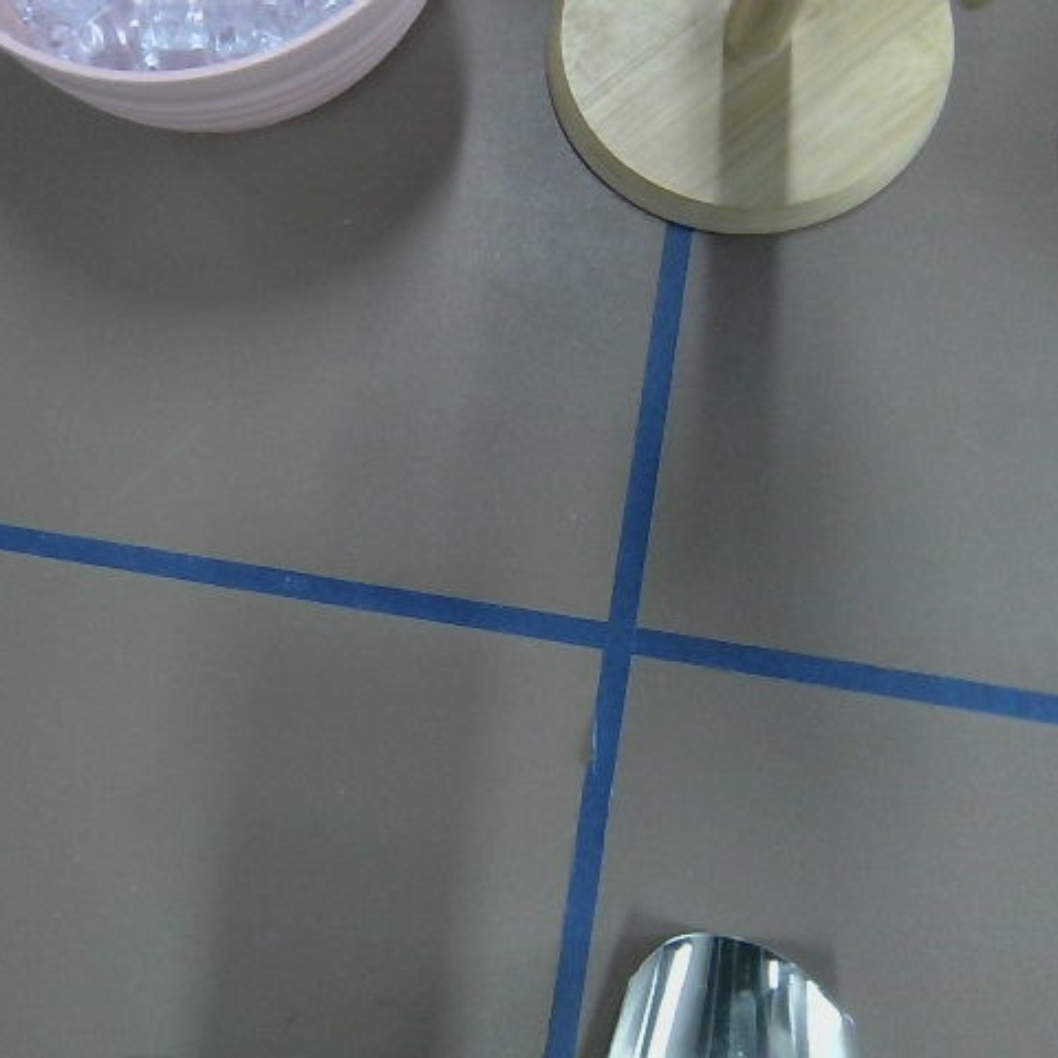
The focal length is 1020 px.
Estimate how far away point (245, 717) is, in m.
0.38
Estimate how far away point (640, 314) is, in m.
0.39
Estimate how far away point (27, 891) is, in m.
0.38
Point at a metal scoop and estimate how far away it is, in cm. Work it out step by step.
Location: (713, 997)
Edge pixels: (627, 996), (827, 996)
Span in the image = 827 − 627 = 200 px
Physical span ≈ 6.5 cm
Distance from the camera = focal length × physical span ÷ span in the image = 1020 × 6.5 ÷ 200 = 33.1 cm
